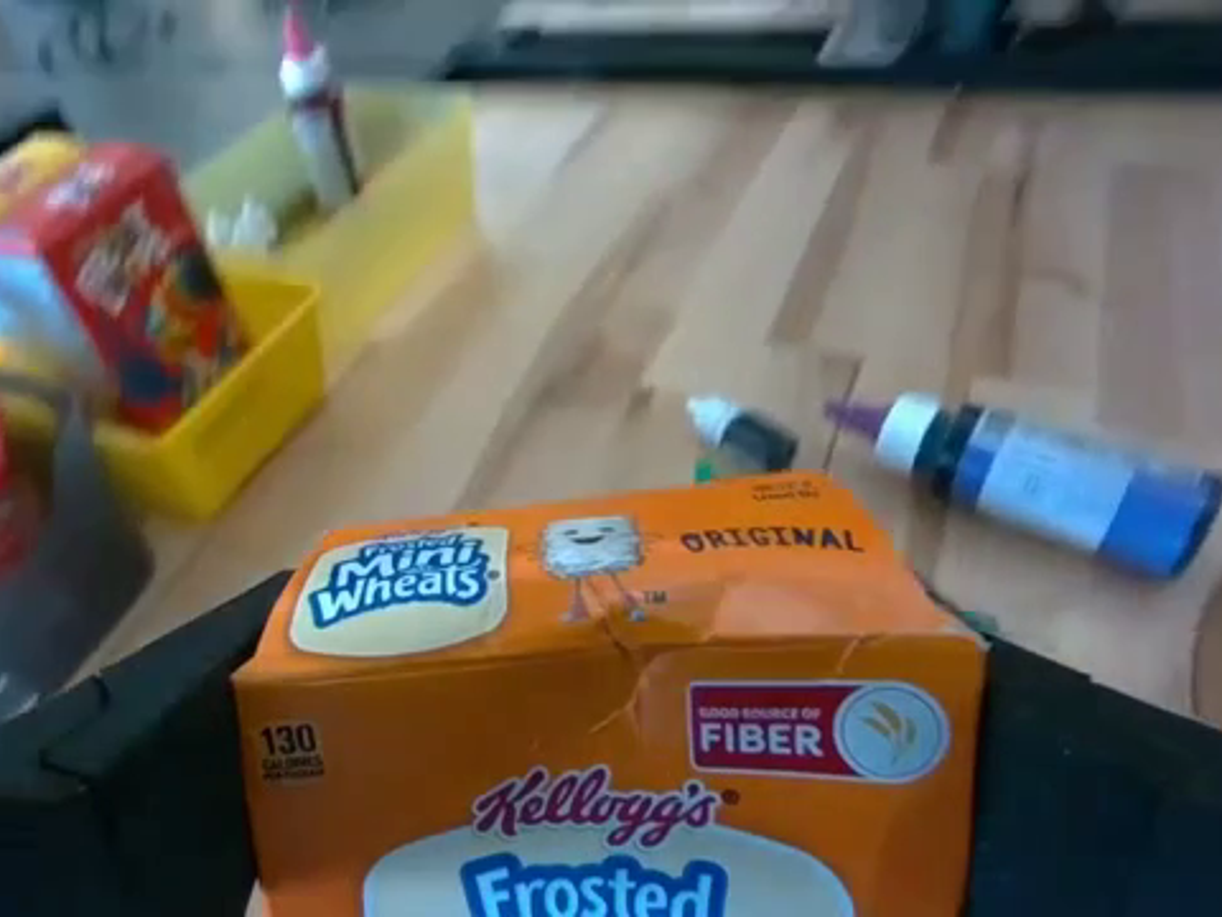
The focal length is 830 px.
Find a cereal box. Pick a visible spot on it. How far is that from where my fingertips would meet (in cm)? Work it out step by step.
Where the fingertips would meet: pixel (570, 610), depth: about 11.0 cm
Cereal box: pixel (614, 714), depth: about 7.6 cm
Ahead = object depth - fingertip depth = 7.6 - 11.0 = -3.4 cm
Right of the fingertips: about 0.1 cm
Down from the fingertips: about 0.4 cm
Straight-line distance = sqrt(ahead^2 + right^2 + down^2) = sqrt((-3.4)^2 + 0.1^2 + 0.4^2) = 3.4 cm
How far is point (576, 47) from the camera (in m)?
0.639
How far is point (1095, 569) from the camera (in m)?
0.267
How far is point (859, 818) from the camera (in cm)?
7.6
